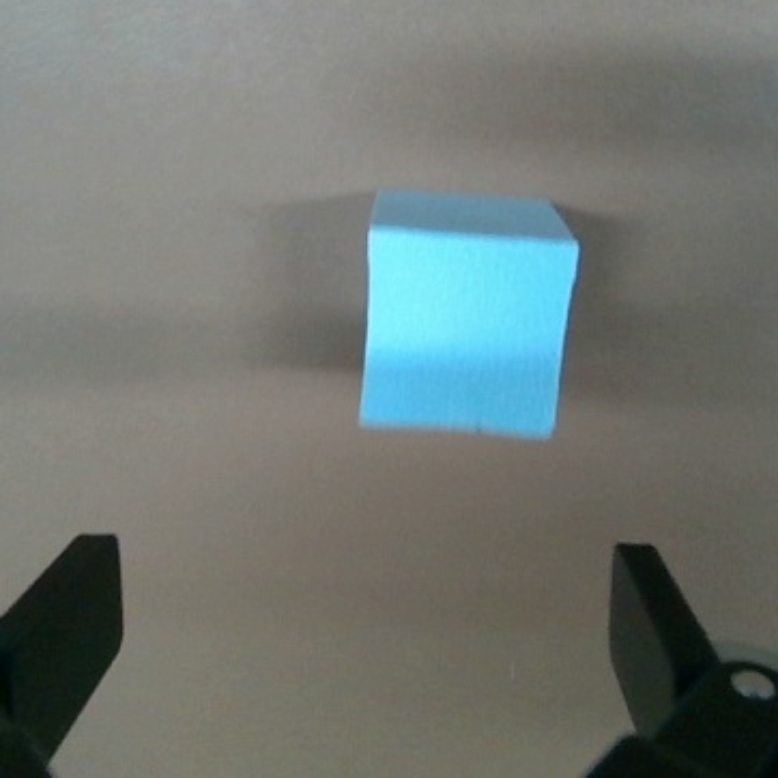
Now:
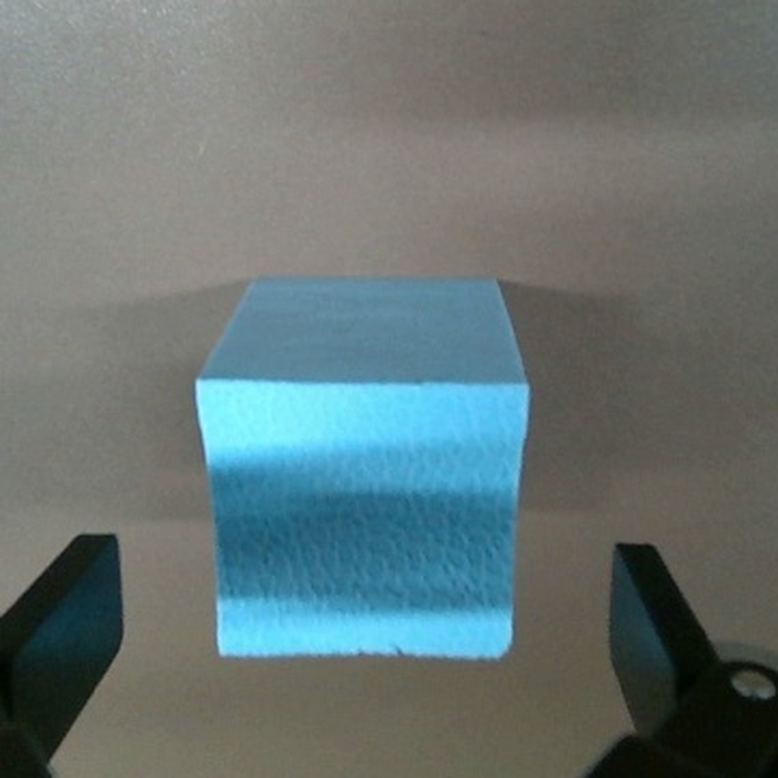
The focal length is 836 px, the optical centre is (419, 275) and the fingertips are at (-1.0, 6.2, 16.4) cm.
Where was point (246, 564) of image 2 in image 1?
[388, 361]
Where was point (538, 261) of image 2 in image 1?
[578, 191]
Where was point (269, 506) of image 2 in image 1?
[407, 323]
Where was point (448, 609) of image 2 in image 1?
[515, 401]
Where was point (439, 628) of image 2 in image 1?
[508, 413]
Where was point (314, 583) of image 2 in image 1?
[431, 378]
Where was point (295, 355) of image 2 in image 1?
[426, 225]
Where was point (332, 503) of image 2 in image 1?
[446, 324]
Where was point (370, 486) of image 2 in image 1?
[471, 312]
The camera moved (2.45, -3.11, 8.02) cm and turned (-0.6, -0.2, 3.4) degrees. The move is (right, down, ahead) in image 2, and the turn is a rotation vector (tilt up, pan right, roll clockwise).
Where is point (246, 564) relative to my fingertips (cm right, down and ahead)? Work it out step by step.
Match in image 1: (388, 361)
Lens distortion: small
With the camera's turn undone = (388, 361) rotated by (0.6, 0.2, -3.4) degrees = (396, 354)
Parallax in y = 354 − 564 = -210 px
Pixels from centre = 354 − 275 = 79 px
Depth = (focal length × move down − pixels from centre × move ahead) ÷ parallax = (836 × (-3.11) − 79 × 8.02) ÷ (-210) = (-2599.96 − 633.58) ÷ (-210) = -3233.54 ÷ (-210) = 15.4 cm
Right of the camera = (x − centre x) × depth ÷ focal length = (246 − 419) × 15.4 ÷ 836 = -3.2 cm
Down from the camera = (y − centre y) × depth ÷ focal length = (564 − 275) × 15.4 ÷ 836 = 5.3 cm
From the fingertips = (right, down, depth) − fingertips = (-3.2, 5.3, 15.4) − (-1.0, 6.2, 16.4) = (-2.2, -0.9, -1.0) cm
Would closing now pinch that exact spot? maybe
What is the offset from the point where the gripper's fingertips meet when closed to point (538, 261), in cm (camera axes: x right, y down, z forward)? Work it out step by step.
Match in image 1: (578, 191)
Lens distortion: small
With the camera's turn undone = (578, 191) rotated by (0.6, 0.2, -3.4) degrees = (576, 173)
Parallax in y = 173 − 261 = -88 px
Pixels from centre = 173 − 275 = -102 px
Depth = (focal length × move down − pixels from centre × move ahead) ÷ parallax = (836 × (-3.11) − (-102) × 8.02) ÷ (-88) = (-2599.96 − (-818.04)) ÷ (-88) = -1781.92 ÷ (-88) = 20.2 cm
Right of the camera = (x − centre x) × depth ÷ focal length = (538 − 419) × 20.2 ÷ 836 = 2.9 cm
Down from the camera = (y − centre y) × depth ÷ focal length = (261 − 275) × 20.2 ÷ 836 = -0.3 cm
From the fingertips = (right, down, depth) − fingertips = (2.9, -0.3, 20.2) − (-1.0, 6.2, 16.4) = (3.9, -6.5, 3.8) cm
Would closing now pinch that exact spot? no
